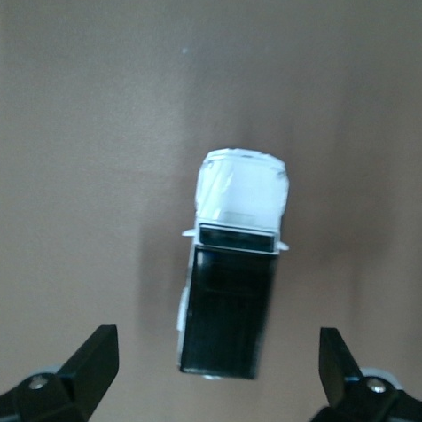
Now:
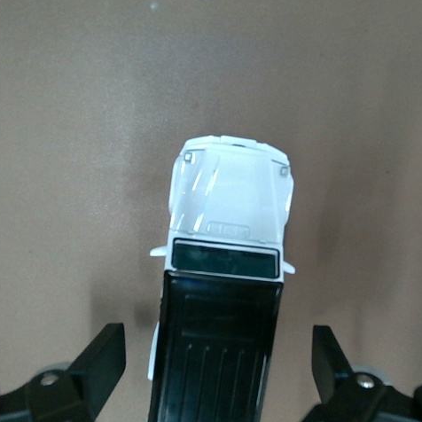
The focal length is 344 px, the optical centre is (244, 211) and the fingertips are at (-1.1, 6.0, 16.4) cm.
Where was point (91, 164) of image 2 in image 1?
[136, 169]
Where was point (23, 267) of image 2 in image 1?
[84, 245]
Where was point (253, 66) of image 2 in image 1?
[259, 94]
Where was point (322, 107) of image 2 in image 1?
[316, 127]
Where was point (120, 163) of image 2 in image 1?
[157, 168]
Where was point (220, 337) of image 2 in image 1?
[232, 293]
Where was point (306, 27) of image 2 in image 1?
[301, 65]
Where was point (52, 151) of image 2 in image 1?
[108, 158]
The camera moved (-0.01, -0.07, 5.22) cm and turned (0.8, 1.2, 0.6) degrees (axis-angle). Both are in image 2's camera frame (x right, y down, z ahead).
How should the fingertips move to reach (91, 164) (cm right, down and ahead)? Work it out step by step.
In image 1: (136, 169)
Lens distortion: small
Corrected for the turn = (136, 169) rotated by (-0.8, -1.2, -0.6) degrees = (128, 175)
Parallax in x = 128 - 91 = 37 px
Pixels from centre = 128 - 244 = -116 px
Depth = (focal length * move right - pixels from centre * move ahead) / parallax = (344 * (-0.01) - (-116) * 5.22) / 37 = (-3.44 - (-605.52)) / 37 = 602.08 / 37 = 16.3 cm
Right of the camera = (x - centre x) * depth / focal length = (91 - 244) * 16.3 / 344 = -7.2 cm
Down from the camera = (y - centre y) * depth / focal length = (164 - 211) * 16.3 / 344 = -2.2 cm
Offset = (right, down, depth) - fingertips = (-7.2, -2.2, 16.3) - (-1.1, 6.0, 16.4) = (-6.1, -8.2, -0.1) cm
Would the fingertips close on that exact spot? no
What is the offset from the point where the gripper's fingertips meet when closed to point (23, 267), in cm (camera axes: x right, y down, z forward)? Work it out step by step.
In image 1: (84, 245)
Lens distortion: small
Corrected for the turn = (84, 245) rotated by (-0.8, -1.2, -0.6) degrees = (75, 252)
Parallax in x = 75 - 23 = 52 px
Pixels from centre = 75 - 244 = -169 px
Depth = (focal length * move right - pixels from centre * move ahead) / parallax = (344 * (-0.01) - (-169) * 5.22) / 52 = (-3.44 - (-882.18)) / 52 = 878.74 / 52 = 16.9 cm
Right of the camera: about -11.0 cm
Down from the camera: about 2.8 cm
Offset = (right, down, depth) - fingertips = (-11.0, 2.8, 16.9) - (-1.1, 6.0, 16.4) = (-9.9, -3.2, 0.5) cm
Would the fingertips close on that exact spot? no
